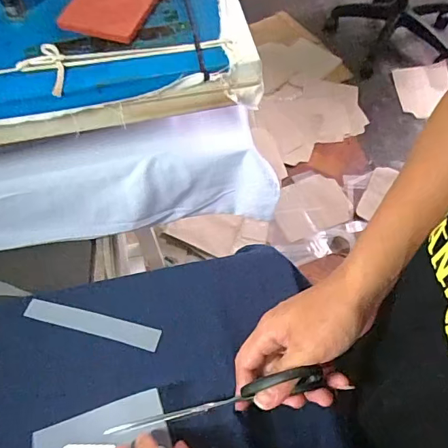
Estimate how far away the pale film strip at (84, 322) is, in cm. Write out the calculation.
Edges: (27, 305), (158, 341)
Actual span ≈ 12.9 cm
Apparent span = √((158 - 27)² + (341 - 305)²) = 136 px
Focal length ≈ 460 px
Distance = focal length · actual span / apparent span = 460 · 12.9 / 136 = 43.6 cm
